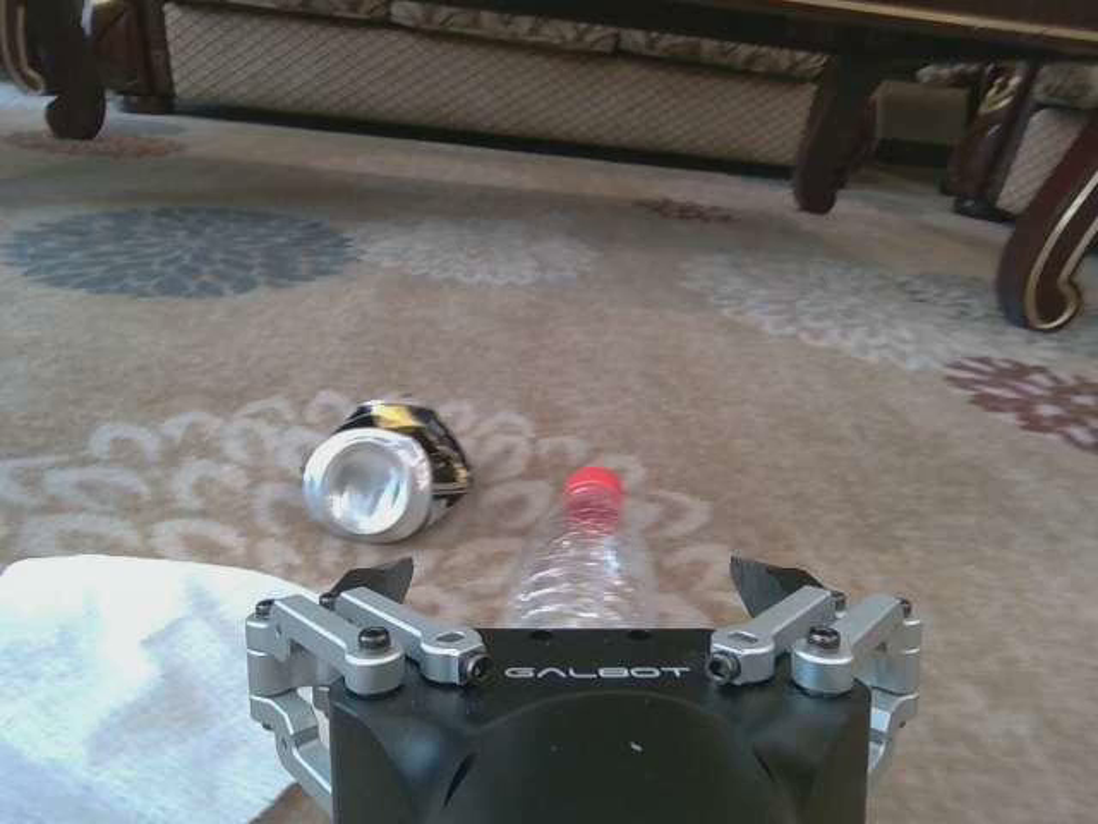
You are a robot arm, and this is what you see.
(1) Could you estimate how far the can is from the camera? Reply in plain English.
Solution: Its depth is about 347 millimetres.
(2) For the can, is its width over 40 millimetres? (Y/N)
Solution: Y.
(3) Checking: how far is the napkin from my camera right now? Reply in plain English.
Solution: Approximately 241 millimetres.
